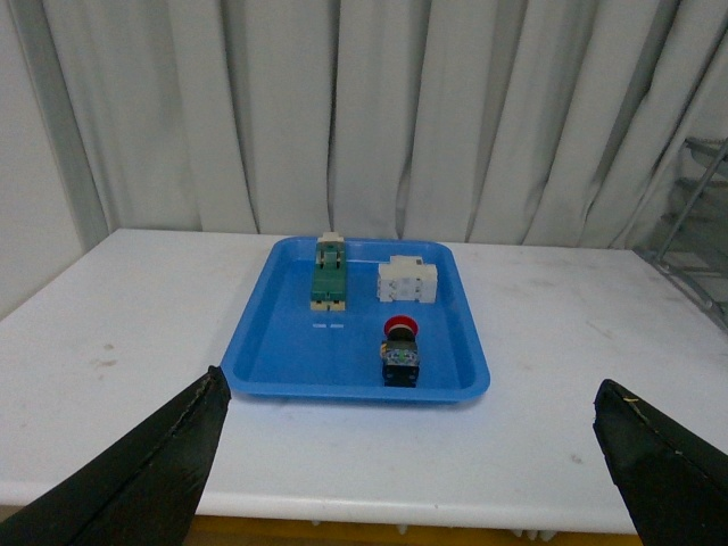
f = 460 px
<question>In terms of the image's left and right, which way does the flat blue plastic tray at (284,341) go to reach the white breaker block at (407,279)?</question>
<answer>Right</answer>
<question>Which way must the flat blue plastic tray at (284,341) move to reach the small push-button, left or right?</question>
<answer>Right</answer>
<question>The white breaker block at (407,279) wider than 11 cm? Yes or no?</question>
<answer>No</answer>
